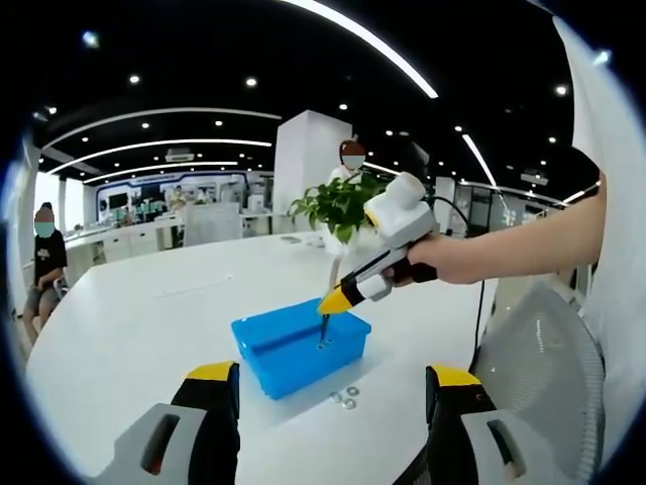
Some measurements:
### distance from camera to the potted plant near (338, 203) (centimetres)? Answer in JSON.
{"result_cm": 72.5}

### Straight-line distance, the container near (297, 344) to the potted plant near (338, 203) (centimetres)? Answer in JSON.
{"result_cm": 53.3}

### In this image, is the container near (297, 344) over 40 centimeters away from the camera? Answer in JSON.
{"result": false}

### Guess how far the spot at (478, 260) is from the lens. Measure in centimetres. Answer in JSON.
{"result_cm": 19.5}

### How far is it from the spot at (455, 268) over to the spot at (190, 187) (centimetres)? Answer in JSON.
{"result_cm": 550.8}

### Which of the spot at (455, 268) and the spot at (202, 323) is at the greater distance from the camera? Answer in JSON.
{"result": "spot at (202, 323)"}

